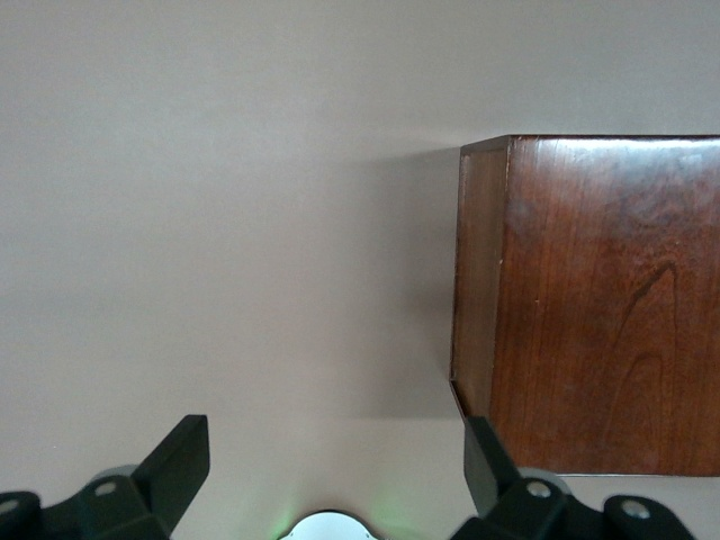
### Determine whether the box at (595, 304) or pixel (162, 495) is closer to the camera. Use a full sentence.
The box at (595, 304) and pixel (162, 495) differ in depth, and the closer of them is pixel (162, 495).

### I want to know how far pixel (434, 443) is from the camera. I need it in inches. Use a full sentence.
Pixel (434, 443) sits 27.0 in from the camera.

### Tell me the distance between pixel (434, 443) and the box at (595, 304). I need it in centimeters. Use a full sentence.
Taking depth into account, pixel (434, 443) and the box at (595, 304) are 38.0 cm apart.

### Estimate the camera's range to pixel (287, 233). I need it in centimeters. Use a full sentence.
Pixel (287, 233) sits 61.4 cm from the camera.

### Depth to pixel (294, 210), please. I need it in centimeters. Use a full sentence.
The estimated depth of pixel (294, 210) from the camera is 60.7 cm.

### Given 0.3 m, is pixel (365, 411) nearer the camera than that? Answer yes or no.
no

